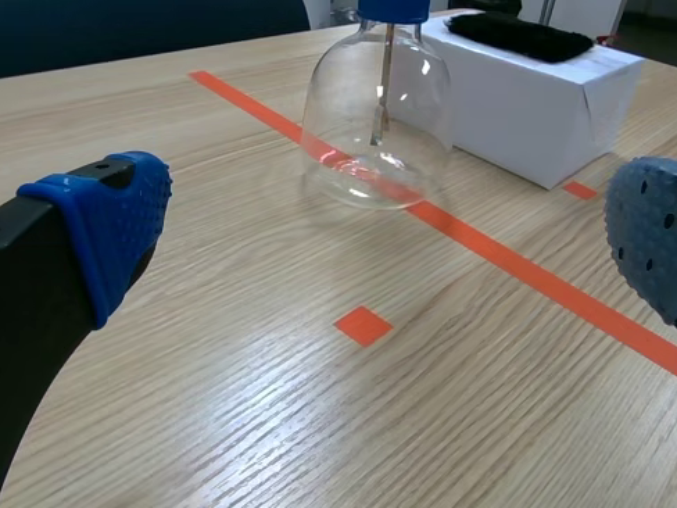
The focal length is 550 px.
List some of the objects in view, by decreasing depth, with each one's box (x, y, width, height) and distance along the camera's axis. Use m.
black brush: [447, 12, 147, 52], 0.388 m
white box: [423, 17, 221, 172], 0.363 m

